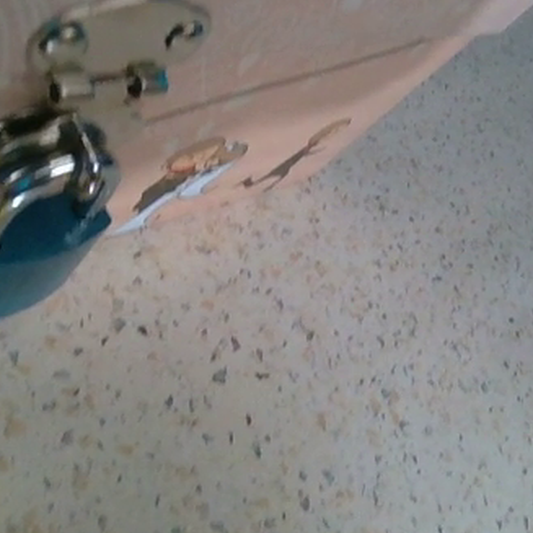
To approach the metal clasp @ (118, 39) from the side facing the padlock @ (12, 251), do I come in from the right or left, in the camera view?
left
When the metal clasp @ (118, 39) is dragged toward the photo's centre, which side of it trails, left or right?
left
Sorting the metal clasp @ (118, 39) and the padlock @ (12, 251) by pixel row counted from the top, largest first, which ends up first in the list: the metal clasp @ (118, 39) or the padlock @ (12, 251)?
the padlock
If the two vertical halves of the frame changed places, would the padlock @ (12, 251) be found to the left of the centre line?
no
